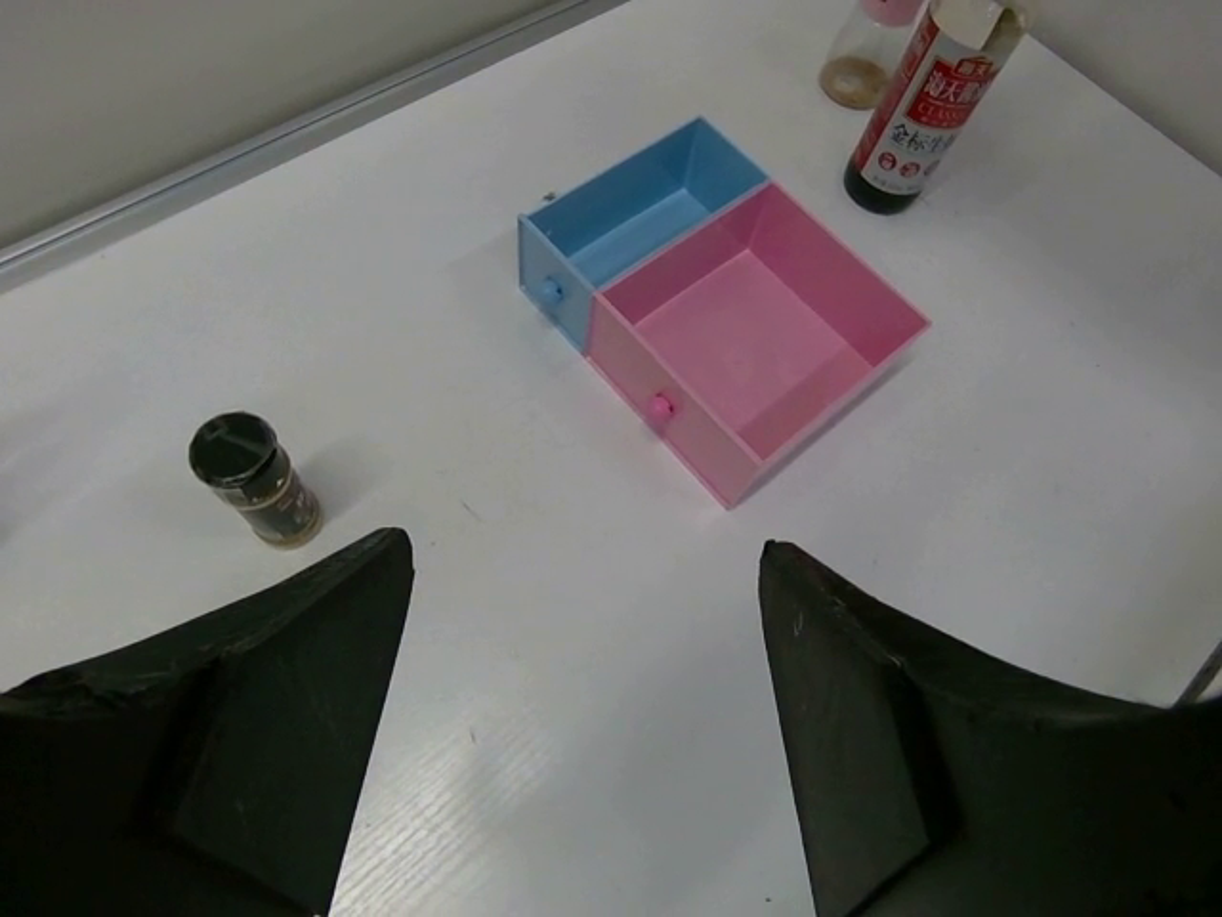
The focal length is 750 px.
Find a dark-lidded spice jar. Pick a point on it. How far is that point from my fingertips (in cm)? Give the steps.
Where the fingertips would meet: at (580, 549), depth ≈ 14.9 cm
Dark-lidded spice jar: at (239, 457), depth ≈ 36.2 cm
Ahead = object depth − fingertip depth = 36.2 − 14.9 = 21.3 cm
Right of the fingertips ≈ -17.4 cm
Down from the fingertips ≈ -2.0 cm
Straight-line distance = √(ahead² + right² + down²) = √(21.3² + (-17.4)² + (-2.0)²) = 27.6 cm
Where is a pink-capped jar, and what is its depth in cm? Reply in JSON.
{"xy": [871, 39], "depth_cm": 61.5}
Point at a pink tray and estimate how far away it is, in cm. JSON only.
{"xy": [739, 335], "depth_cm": 54.9}
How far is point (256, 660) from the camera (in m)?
0.087
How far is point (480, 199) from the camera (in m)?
0.576
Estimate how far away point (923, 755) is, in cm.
7.0
